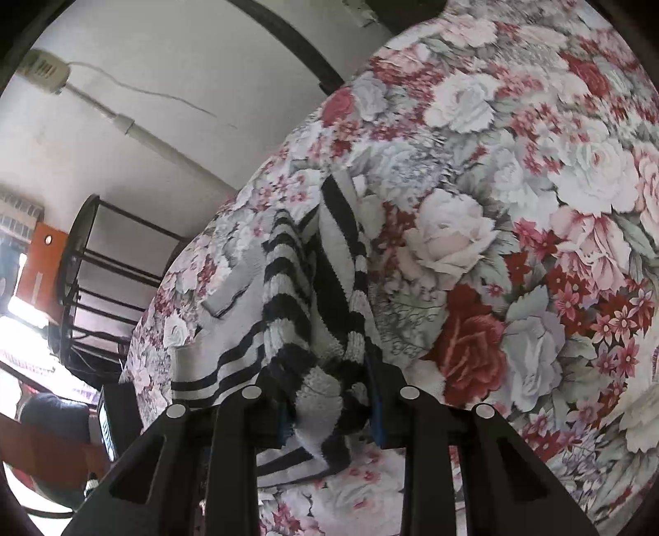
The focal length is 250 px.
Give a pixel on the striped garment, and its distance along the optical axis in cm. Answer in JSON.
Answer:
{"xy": [288, 297], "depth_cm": 10.8}

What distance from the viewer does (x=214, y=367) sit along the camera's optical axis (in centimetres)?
29.2

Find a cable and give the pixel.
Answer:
(167, 95)

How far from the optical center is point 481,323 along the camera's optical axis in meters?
0.135

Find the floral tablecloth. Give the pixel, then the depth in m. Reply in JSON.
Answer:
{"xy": [515, 206], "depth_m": 0.138}

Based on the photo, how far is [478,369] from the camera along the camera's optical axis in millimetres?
126

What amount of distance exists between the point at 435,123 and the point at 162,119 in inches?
27.26

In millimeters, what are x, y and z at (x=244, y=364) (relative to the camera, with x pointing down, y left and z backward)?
(99, 93, -254)

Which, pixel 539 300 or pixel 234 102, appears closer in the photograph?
pixel 539 300

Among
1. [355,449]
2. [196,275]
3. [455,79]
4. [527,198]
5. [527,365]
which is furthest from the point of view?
[196,275]

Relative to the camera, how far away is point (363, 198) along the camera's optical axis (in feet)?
0.769

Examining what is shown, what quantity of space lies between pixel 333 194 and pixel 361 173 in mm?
120

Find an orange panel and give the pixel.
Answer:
(45, 264)

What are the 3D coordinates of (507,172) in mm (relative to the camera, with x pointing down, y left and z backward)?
(-79, -138, -145)

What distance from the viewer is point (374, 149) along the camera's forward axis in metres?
0.234

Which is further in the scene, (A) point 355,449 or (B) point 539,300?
(A) point 355,449

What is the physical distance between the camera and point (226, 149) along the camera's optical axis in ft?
2.060

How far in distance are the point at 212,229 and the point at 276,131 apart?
1.420 ft

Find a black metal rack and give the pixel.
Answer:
[103,280]

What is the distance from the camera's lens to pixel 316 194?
26.6 cm

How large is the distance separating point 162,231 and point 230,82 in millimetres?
545

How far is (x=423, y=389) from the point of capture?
0.475 feet
